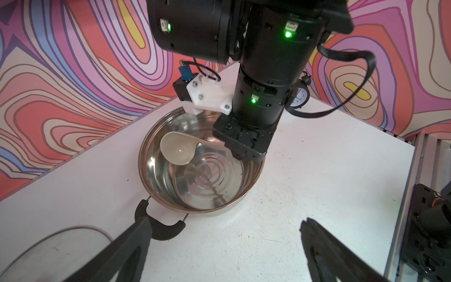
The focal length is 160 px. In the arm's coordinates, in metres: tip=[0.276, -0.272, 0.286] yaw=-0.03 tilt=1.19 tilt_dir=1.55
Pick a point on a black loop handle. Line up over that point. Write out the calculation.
Black loop handle: pixel (173, 231)
Going straight down, the gripper lands at: (228, 267)
Error right in the picture ≈ -0.086 m
Error up in the picture ≈ 0.034 m
Picture right, in the arm's axes = (cos(yaw), sin(yaw)) = (cos(-0.03), sin(-0.03)) = (1.000, -0.030)
Picture up, in the arm's axes = (-sin(yaw), cos(yaw)) = (0.030, 1.000)
Move = error right * picture right + error up * picture up = -0.086 * (1.000, -0.030) + 0.034 * (0.030, 1.000) = (-0.085, 0.037) m
Target = tip + move = (0.276, -0.272) + (-0.085, 0.037) = (0.191, -0.235) m
Length of the move = sqrt((-0.085)^2 + 0.037^2) = 0.093 m
Lined up before the move (within 0.02 m)? 0.093 >= 0.02, so no
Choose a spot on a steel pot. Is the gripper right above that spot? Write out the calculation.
Steel pot: pixel (158, 173)
Going straight down, the gripper lands at: (228, 267)
Error right in the picture ≈ -0.154 m
Error up in the picture ≈ 0.151 m
Picture right, in the arm's axes = (cos(yaw), sin(yaw)) = (cos(-0.03), sin(-0.03)) = (1.000, -0.030)
Picture up, in the arm's axes = (-sin(yaw), cos(yaw)) = (0.030, 1.000)
Move = error right * picture right + error up * picture up = -0.154 * (1.000, -0.030) + 0.151 * (0.030, 1.000) = (-0.149, 0.156) m
Target = tip + move = (0.276, -0.272) + (-0.149, 0.156) = (0.127, -0.116) m
Length of the move = sqrt((-0.149)^2 + 0.156^2) = 0.216 m
Lined up (within 0.02 m)? 0.216 >= 0.02, so no
